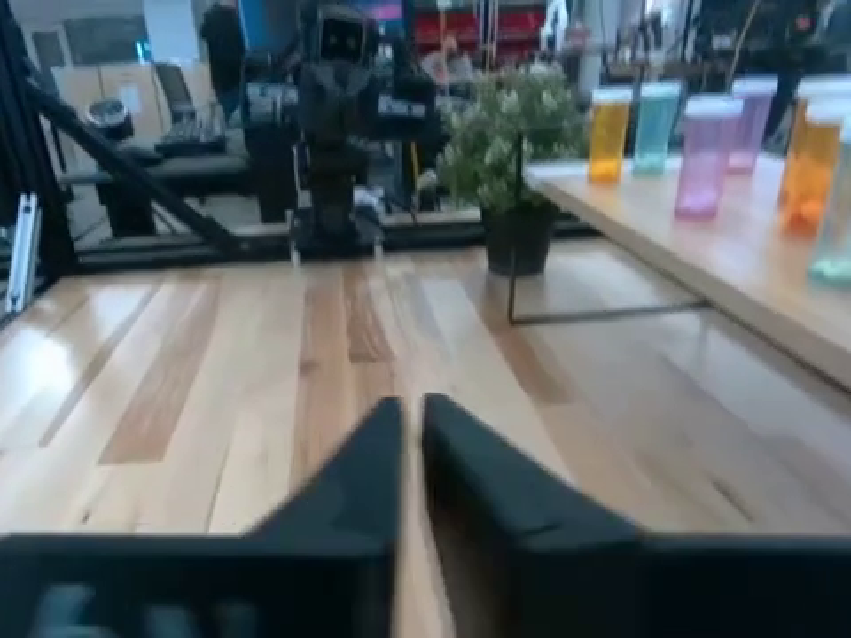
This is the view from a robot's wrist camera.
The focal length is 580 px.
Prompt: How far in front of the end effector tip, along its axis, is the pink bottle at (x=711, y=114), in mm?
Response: 227

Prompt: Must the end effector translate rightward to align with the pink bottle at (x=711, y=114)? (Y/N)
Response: Y

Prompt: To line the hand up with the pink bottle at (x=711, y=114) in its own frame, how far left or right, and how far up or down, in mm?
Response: right: 178 / up: 53

